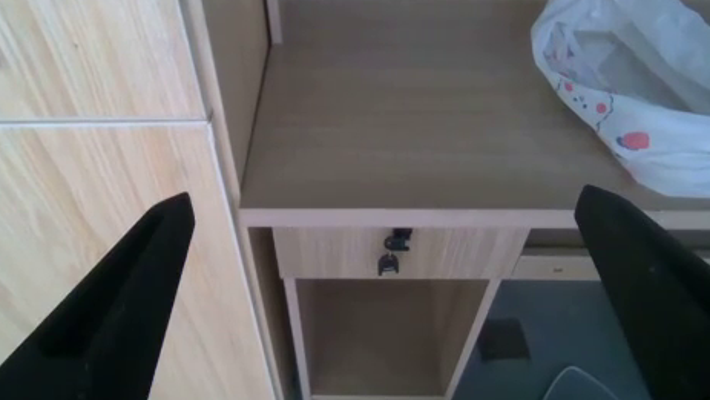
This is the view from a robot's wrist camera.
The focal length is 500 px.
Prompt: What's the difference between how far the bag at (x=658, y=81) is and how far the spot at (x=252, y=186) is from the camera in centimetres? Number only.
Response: 11.5

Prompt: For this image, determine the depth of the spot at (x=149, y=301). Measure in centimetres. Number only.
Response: 10.2

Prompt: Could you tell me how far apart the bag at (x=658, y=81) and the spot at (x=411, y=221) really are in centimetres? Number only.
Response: 39.7

